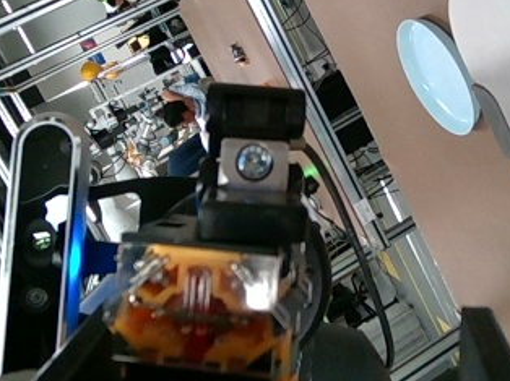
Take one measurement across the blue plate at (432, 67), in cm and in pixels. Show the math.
Real size ≈ 17.9 cm
Edge pixels: (411, 19), (465, 134)
Size in the image = √((465 − 411)² + (134 − 19)²) = 127 px
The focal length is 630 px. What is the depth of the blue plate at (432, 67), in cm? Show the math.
Distance from the camera = focal length × real size ÷ size in the image = 630 × 17.9 ÷ 127 = 88.8 cm
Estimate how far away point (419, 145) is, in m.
1.15
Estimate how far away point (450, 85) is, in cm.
87.3
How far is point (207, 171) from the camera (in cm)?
15.9
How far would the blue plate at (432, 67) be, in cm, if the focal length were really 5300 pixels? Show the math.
Distance from the camera = focal length × real size ÷ size in the image = 5300 × 17.9 ÷ 127 = 747.0 cm
